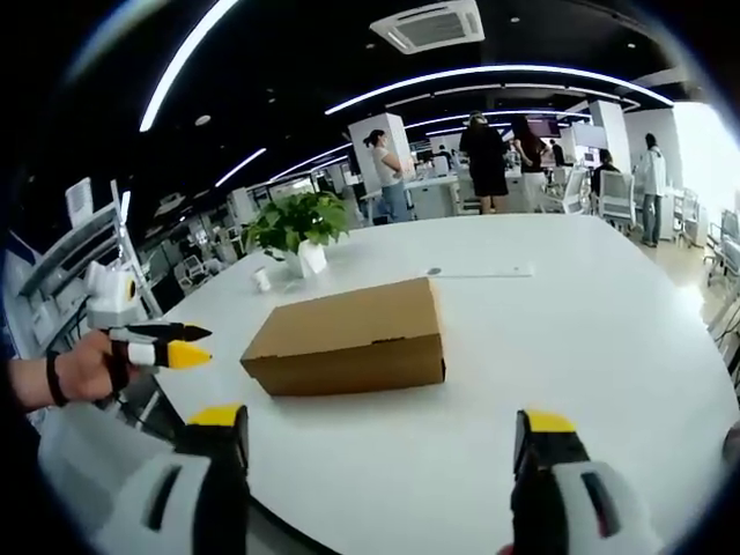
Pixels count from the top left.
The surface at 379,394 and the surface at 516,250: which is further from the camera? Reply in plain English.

In terms of distance to the camera, between the surface at 379,394 and the surface at 516,250 the larger belongs to the surface at 516,250.

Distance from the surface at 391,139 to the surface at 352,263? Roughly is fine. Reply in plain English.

The direct distance between the surface at 352,263 and the surface at 391,139 works out to 208 inches.

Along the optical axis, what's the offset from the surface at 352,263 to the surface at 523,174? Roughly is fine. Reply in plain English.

The range offset of the surface at 523,174 beyond the surface at 352,263 is 52 inches.

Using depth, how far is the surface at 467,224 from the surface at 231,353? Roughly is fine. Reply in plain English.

A straight line from the surface at 467,224 to the surface at 231,353 would be 37 inches long.

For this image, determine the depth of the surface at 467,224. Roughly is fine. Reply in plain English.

The distance between the lens and the surface at 467,224 is 36 inches.

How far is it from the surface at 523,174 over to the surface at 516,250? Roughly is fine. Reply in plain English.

A string stretched from the surface at 523,174 to the surface at 516,250 would measure 93 inches.

